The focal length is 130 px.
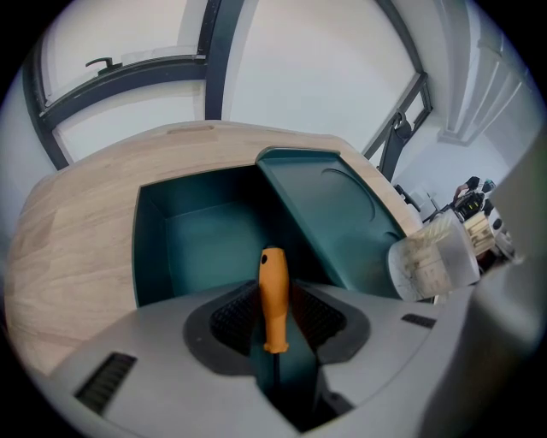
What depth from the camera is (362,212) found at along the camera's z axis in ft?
0.393

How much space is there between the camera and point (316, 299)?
6.7 centimetres

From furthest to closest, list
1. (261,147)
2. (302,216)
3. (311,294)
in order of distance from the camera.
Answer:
(261,147), (302,216), (311,294)

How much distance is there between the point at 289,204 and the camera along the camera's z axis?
0.326 feet

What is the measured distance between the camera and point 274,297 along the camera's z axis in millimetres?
97

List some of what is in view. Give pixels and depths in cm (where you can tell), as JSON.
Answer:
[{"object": "screwdriver", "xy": [273, 287], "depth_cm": 9.7}, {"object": "jar", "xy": [432, 261]}, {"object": "table", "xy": [77, 239]}, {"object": "box", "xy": [333, 205], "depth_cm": 11.2}, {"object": "open drawer", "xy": [197, 239], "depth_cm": 12.0}]

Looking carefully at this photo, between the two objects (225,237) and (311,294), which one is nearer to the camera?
(311,294)

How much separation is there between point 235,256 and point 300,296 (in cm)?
7.2

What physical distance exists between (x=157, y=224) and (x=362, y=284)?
182 millimetres

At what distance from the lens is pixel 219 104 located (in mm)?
404

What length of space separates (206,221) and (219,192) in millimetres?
36

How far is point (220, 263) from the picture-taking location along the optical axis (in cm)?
11.6

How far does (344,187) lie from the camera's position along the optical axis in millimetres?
134

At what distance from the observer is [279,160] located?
127 millimetres

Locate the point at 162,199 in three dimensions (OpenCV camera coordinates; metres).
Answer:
(-0.106, -0.019, 0.100)

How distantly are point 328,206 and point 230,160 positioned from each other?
0.609ft

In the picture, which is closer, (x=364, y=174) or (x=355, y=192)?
(x=355, y=192)

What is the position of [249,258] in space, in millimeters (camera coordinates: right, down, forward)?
(-24, 40, 126)
